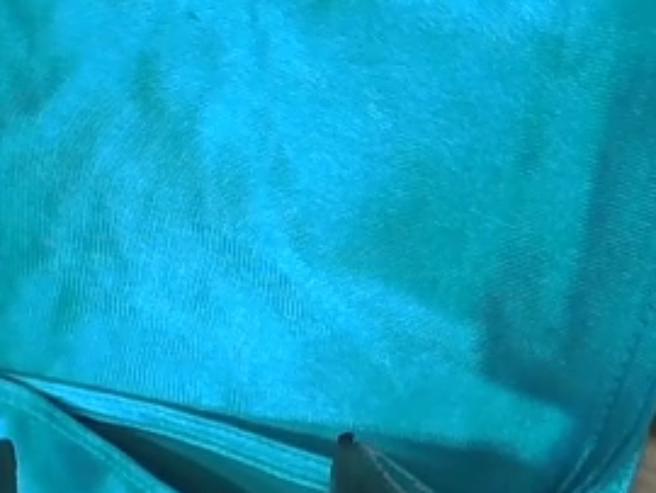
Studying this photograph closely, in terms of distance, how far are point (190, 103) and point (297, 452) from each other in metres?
0.071

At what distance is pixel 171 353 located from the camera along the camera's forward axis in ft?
0.651

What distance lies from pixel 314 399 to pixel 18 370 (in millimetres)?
85

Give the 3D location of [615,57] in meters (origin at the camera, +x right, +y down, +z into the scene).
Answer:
(0.038, -0.025, 0.138)

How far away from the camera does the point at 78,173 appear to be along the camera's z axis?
19.5cm

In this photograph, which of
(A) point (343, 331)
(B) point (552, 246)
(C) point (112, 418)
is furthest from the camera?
(C) point (112, 418)

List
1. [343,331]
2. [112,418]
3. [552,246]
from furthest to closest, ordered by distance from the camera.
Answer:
1. [112,418]
2. [343,331]
3. [552,246]

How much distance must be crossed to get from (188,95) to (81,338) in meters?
0.067

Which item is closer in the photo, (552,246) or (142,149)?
(552,246)

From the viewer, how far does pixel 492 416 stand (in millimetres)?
166

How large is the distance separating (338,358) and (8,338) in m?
0.092

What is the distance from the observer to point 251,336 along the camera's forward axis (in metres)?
0.187

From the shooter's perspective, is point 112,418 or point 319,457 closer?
point 319,457

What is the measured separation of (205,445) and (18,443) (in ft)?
0.207

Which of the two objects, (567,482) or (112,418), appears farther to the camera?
(112,418)

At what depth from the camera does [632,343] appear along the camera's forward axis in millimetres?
149

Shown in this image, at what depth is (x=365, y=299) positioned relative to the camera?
17.1 centimetres

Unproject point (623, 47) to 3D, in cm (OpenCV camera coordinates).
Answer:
(3.8, -2.6, 13.7)

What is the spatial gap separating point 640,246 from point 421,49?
43 mm

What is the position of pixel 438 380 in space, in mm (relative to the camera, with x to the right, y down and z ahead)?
(19, 23, 169)

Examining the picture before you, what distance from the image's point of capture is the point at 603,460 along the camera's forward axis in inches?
6.18

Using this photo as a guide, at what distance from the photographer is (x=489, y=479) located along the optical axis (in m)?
0.170

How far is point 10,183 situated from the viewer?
205 millimetres
